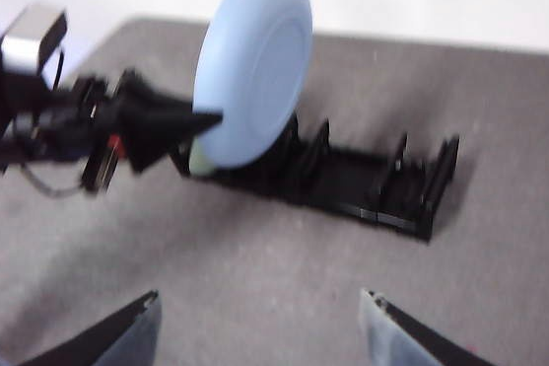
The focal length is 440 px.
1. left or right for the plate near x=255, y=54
With the gripper as reference, the plate near x=255, y=54 sits to the left.
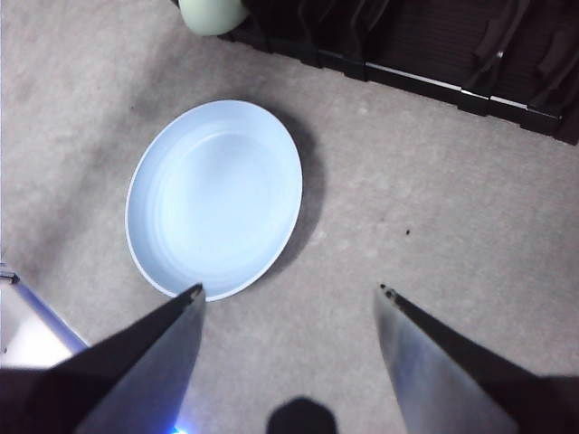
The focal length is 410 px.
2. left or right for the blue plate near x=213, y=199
With the gripper as reference, the blue plate near x=213, y=199 sits to the left.
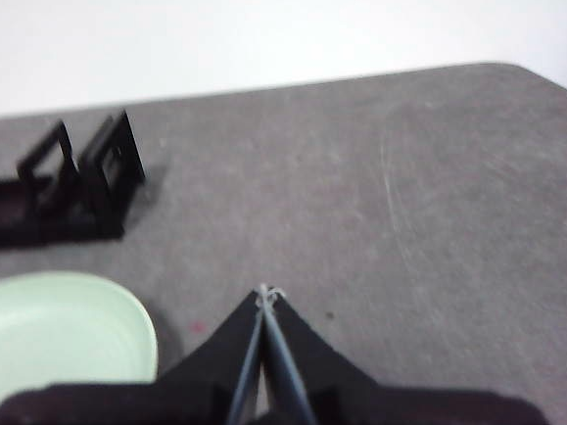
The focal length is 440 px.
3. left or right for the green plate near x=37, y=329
With the gripper as reference, the green plate near x=37, y=329 sits to the left.
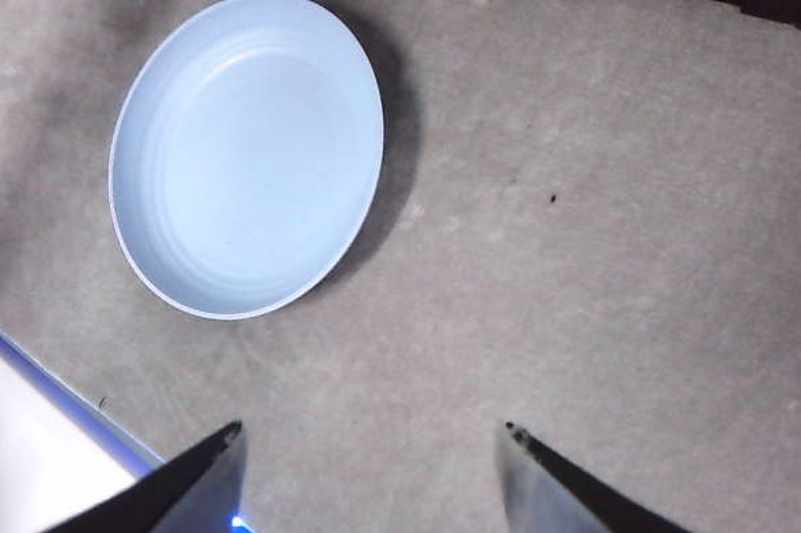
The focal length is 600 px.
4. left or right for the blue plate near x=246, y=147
With the gripper as reference, the blue plate near x=246, y=147 sits to the left.
